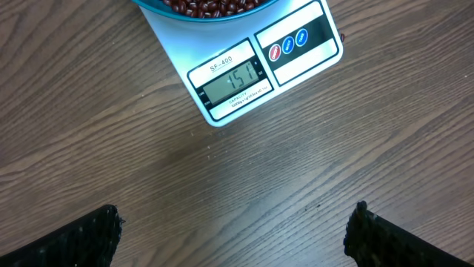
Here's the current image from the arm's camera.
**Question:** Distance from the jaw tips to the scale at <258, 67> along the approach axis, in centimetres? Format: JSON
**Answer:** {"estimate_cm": 16.7}

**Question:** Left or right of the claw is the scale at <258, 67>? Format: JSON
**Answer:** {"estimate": "right"}

